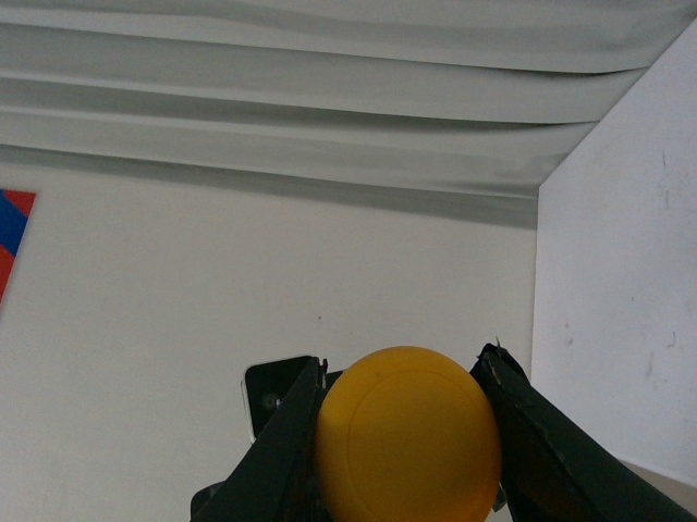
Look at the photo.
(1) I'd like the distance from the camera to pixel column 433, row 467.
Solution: 7.7 cm.
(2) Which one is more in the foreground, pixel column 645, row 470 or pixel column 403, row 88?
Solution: Pixel column 645, row 470.
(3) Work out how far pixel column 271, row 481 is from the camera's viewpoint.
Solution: 6.3 cm.
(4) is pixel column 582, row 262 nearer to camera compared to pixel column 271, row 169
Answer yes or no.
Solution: Yes.
